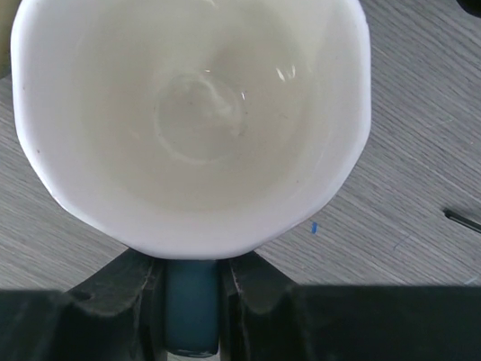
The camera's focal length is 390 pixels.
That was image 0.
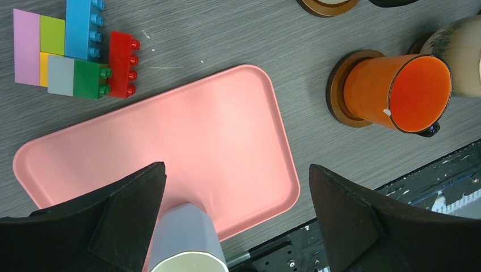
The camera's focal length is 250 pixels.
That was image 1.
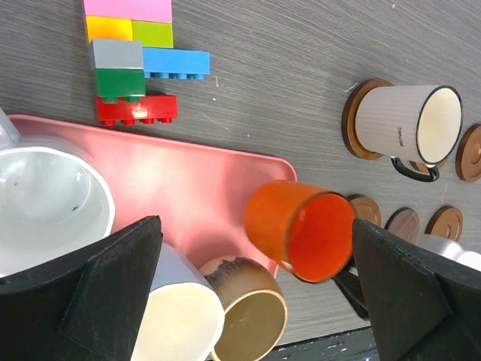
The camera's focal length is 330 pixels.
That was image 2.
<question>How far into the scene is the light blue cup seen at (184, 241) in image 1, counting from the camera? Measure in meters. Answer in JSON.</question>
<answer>{"answer_m": 0.238}</answer>
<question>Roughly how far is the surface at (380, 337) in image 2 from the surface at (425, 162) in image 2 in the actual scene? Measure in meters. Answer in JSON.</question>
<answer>{"answer_m": 0.301}</answer>
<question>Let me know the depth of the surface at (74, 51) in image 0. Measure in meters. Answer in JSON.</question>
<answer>{"answer_m": 0.093}</answer>
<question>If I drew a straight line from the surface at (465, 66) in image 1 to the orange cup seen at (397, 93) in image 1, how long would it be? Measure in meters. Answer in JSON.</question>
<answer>{"answer_m": 0.094}</answer>
